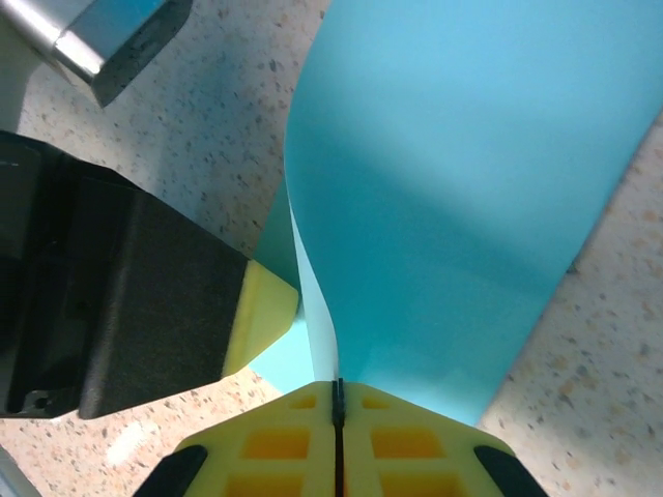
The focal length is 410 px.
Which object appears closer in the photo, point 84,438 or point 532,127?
point 532,127

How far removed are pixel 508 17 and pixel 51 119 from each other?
9.25 inches

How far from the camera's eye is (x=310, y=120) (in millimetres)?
151

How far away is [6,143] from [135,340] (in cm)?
5.2

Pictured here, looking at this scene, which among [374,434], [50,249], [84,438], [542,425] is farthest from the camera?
[84,438]

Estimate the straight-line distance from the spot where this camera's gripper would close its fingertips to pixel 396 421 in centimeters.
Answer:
2.5

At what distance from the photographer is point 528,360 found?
0.390ft

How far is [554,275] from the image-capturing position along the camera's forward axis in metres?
0.116

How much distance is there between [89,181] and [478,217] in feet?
0.354

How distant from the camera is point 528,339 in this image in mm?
119

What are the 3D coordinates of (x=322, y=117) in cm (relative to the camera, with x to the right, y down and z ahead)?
(-0.4, -5.0, 14.9)

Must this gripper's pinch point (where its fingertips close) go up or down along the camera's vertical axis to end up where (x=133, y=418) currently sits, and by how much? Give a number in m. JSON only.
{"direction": "down", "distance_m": 0.045}

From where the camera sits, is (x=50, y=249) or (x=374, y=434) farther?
(x=50, y=249)

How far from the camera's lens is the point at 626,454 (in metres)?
0.108

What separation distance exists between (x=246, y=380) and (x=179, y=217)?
85 millimetres

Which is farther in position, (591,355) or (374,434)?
(591,355)

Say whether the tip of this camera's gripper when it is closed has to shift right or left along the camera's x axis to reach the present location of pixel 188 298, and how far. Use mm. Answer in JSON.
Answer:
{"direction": "left", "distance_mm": 40}

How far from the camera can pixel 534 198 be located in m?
0.119

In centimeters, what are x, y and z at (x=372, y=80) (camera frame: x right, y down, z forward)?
(1.4, -6.0, 14.1)

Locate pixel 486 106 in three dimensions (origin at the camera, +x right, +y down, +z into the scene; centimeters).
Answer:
(4.7, -4.5, 12.5)

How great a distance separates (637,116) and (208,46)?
0.160 metres

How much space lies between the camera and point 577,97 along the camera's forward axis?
11.4 cm

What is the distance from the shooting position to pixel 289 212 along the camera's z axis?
15.5cm

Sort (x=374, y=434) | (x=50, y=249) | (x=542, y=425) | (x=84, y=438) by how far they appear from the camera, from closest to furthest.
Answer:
(x=374, y=434) → (x=50, y=249) → (x=542, y=425) → (x=84, y=438)

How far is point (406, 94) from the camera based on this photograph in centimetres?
13.5

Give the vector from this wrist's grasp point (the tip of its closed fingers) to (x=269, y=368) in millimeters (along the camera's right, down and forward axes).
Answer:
(-26, 10, 65)

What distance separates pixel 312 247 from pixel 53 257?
80 mm
